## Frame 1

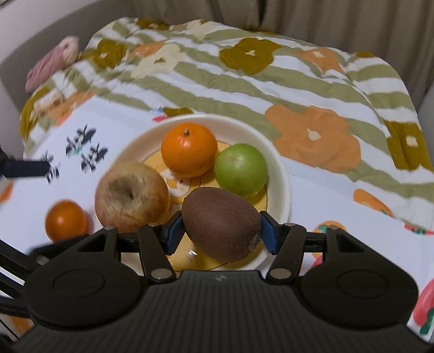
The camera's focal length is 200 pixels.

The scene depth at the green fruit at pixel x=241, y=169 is 18.3 centimetres.
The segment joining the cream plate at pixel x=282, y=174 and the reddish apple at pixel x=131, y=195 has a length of 13.8 centimetres.
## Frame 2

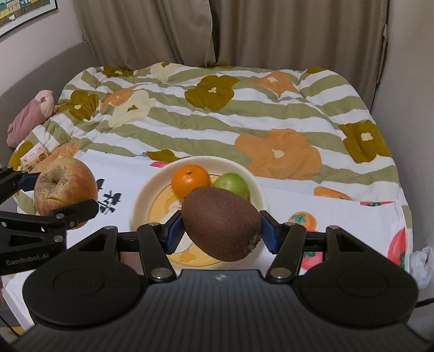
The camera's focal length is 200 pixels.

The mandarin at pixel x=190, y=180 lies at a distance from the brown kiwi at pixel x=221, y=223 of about 18.2 centimetres.
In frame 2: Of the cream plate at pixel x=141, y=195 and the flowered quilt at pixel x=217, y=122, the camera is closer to the cream plate.
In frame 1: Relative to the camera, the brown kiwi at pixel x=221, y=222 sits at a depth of 11.5 centimetres.
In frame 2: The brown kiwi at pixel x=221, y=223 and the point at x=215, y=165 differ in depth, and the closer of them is the brown kiwi at pixel x=221, y=223.
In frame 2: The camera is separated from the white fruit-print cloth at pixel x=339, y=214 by 28.2 centimetres.
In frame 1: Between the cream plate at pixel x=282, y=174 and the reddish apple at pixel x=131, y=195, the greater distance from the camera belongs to the cream plate.
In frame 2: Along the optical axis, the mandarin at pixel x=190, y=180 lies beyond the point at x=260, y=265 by 4.6 centimetres.
